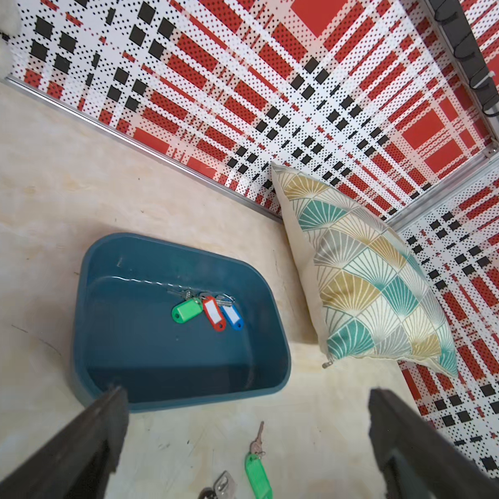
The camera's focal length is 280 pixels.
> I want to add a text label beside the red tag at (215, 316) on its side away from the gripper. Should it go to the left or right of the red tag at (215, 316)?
left
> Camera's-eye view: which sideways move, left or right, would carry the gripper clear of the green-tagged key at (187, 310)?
right
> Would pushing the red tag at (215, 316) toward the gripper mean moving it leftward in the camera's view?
no
